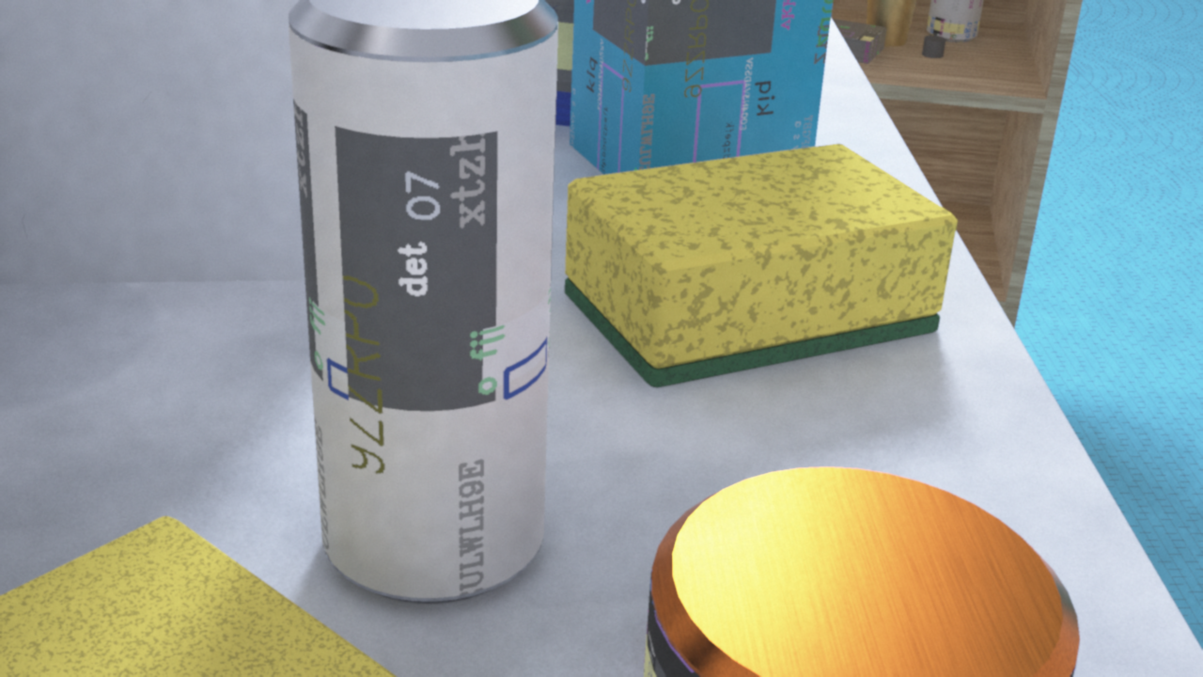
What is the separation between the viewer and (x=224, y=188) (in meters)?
0.446

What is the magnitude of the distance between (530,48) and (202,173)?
206mm

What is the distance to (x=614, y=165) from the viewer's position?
542mm

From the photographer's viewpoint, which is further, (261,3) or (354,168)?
(261,3)

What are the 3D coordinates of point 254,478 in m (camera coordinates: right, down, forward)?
(-0.089, 0.036, 0.366)

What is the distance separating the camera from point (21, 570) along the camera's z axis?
330 millimetres

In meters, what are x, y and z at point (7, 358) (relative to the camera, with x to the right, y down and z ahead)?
(-0.172, 0.006, 0.413)

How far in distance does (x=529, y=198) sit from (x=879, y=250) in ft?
0.557

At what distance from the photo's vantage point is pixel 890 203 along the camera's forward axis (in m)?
0.438

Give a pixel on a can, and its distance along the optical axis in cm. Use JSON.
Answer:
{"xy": [428, 283], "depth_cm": 28.1}

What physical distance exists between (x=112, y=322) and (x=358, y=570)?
6.25 inches

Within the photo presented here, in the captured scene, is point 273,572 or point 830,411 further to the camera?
point 830,411

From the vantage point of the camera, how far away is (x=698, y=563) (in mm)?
286

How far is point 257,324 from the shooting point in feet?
1.434

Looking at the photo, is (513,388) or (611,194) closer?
(513,388)

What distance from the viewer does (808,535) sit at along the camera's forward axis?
0.970 feet

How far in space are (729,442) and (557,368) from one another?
61 millimetres

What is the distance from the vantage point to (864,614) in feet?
0.899
